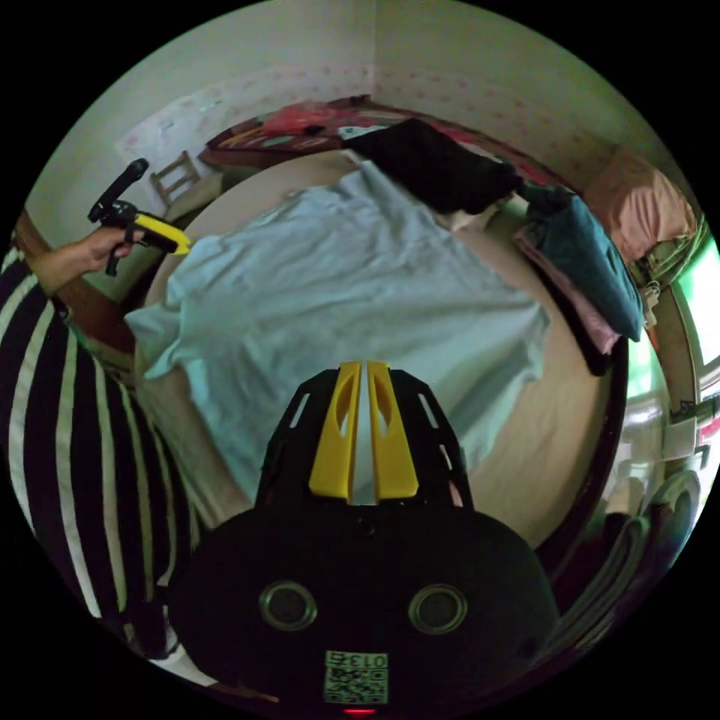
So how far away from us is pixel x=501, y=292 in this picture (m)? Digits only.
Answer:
0.269
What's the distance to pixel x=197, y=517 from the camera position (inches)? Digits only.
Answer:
7.0
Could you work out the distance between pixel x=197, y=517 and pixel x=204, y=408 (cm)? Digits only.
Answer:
14.8
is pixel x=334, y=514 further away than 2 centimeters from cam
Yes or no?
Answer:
Yes
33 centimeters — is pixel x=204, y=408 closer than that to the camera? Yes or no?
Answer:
Yes
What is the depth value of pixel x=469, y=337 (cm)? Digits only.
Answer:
24.4
